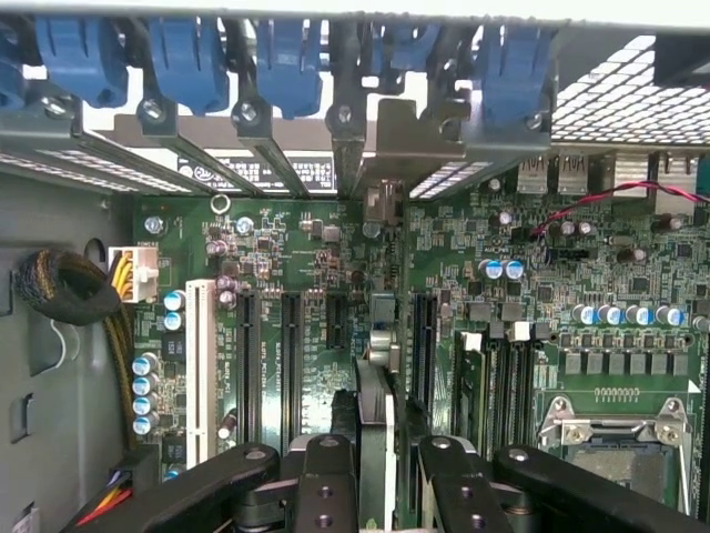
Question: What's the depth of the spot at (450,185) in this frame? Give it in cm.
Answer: Approximately 15.6 centimetres.

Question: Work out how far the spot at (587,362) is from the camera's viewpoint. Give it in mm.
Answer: The camera is 206 millimetres from the spot at (587,362).

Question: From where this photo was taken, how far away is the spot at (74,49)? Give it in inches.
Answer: It's roughly 3.1 inches from the lens.

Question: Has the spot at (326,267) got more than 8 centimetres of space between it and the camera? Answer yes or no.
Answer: Yes

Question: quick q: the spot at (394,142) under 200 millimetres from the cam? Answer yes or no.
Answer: Yes

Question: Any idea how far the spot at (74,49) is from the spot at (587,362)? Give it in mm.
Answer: I get 222 millimetres.

